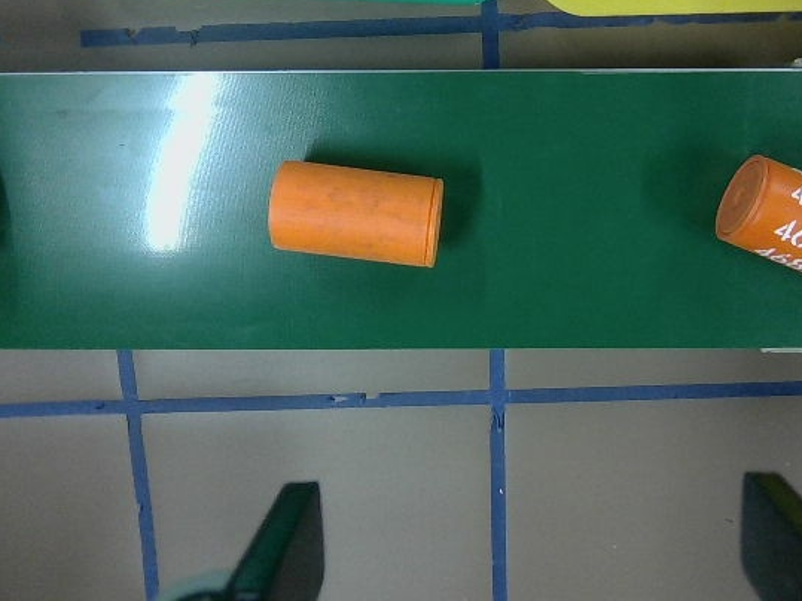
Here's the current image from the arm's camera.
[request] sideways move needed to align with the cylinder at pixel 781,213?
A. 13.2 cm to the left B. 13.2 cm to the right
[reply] B
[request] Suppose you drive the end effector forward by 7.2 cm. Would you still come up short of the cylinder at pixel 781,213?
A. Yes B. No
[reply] A
